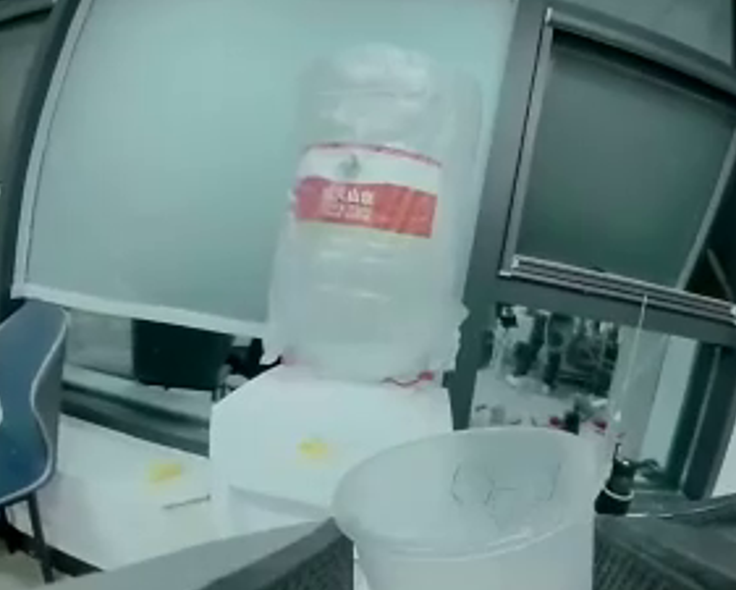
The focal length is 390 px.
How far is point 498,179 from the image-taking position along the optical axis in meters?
0.99

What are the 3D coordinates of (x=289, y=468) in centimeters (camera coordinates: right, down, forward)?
(-10.0, 20.3, 45.5)

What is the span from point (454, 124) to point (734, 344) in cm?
118.3

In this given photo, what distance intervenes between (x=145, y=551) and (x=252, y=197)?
95.2 cm

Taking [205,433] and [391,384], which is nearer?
[391,384]

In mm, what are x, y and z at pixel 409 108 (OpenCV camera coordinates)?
(43, -227, 463)

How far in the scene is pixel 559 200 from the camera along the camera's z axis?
116.8cm

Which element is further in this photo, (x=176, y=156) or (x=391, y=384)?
(x=176, y=156)

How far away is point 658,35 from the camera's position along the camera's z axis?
2.959ft

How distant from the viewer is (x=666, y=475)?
3.664ft

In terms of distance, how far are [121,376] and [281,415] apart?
1.51 meters

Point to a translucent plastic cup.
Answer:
(467, 578)

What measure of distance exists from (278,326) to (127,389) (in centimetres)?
138.0

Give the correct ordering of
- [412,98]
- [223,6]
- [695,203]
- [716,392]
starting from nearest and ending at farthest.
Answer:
[412,98]
[716,392]
[695,203]
[223,6]

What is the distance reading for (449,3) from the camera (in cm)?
109.3

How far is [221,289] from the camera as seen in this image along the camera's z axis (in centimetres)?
124.3

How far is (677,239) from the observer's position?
112.2cm

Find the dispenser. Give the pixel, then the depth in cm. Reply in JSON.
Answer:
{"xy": [326, 431], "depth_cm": 44.9}

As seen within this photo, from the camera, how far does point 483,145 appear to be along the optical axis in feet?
3.43
